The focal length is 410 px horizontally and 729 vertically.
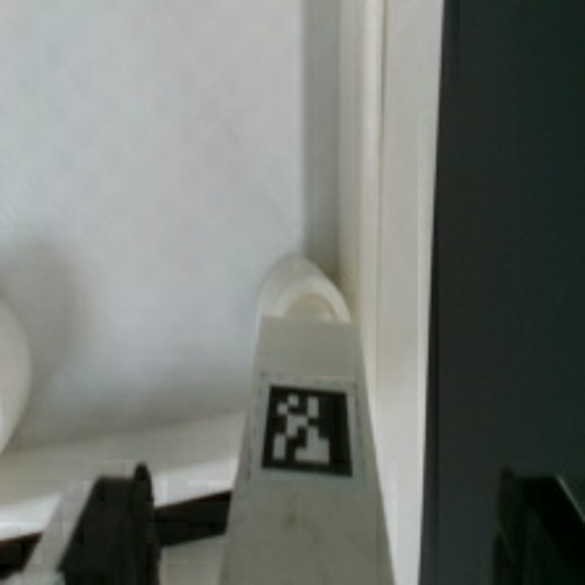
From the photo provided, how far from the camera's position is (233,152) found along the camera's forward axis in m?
0.162

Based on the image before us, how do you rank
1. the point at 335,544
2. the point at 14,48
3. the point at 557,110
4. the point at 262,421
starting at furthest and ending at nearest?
1. the point at 557,110
2. the point at 14,48
3. the point at 262,421
4. the point at 335,544

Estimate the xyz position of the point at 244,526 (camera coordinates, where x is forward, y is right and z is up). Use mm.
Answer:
(81, -10, -26)

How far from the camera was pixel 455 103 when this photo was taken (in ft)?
0.593

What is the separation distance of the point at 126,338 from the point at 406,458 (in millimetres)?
113

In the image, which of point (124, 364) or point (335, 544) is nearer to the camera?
point (335, 544)

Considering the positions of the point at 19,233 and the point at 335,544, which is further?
the point at 19,233

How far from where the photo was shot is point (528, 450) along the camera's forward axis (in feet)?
0.693

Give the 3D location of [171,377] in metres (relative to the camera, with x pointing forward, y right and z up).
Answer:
(0.165, -0.050, -0.020)

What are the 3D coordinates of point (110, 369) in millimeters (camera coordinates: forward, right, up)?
(160, -72, -18)

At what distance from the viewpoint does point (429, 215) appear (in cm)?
15.4

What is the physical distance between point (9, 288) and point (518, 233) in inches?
8.43

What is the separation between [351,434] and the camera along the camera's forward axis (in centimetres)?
9.8

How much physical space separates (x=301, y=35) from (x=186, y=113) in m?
0.048

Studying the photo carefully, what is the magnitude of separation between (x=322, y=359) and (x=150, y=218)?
80 mm

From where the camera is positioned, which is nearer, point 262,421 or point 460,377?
point 262,421

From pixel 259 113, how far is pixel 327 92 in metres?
0.028

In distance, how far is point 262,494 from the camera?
85mm

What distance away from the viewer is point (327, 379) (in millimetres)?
110

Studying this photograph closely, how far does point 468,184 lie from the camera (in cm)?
18.7

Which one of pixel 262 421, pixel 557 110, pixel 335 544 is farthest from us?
pixel 557 110

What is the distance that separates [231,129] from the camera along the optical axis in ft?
0.526

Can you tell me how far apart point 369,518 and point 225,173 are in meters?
0.103
